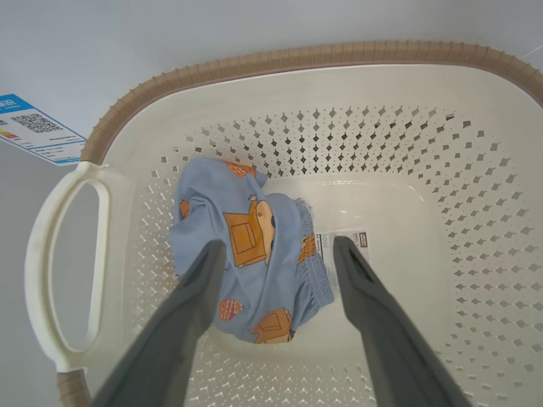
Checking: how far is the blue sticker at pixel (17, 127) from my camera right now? 8.2 inches.
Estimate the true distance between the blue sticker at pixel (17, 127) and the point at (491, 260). 14.4 inches.
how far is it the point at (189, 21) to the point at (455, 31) 6.0 inches.
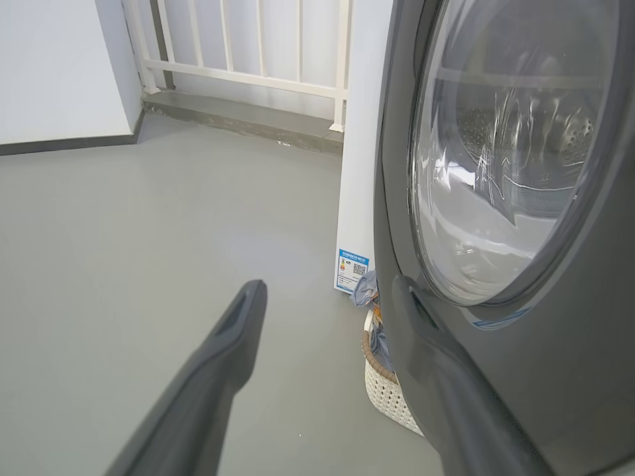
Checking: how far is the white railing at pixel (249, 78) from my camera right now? 56.8 inches.
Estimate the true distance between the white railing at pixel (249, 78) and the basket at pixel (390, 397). 55.4 inches.
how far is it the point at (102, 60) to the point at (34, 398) 47.9 inches.
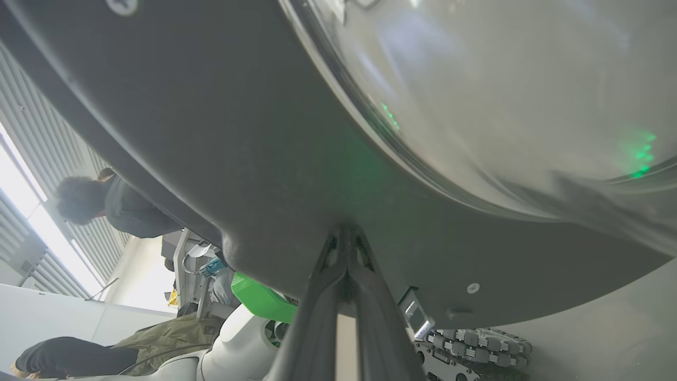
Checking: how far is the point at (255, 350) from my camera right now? 11.9 inches.
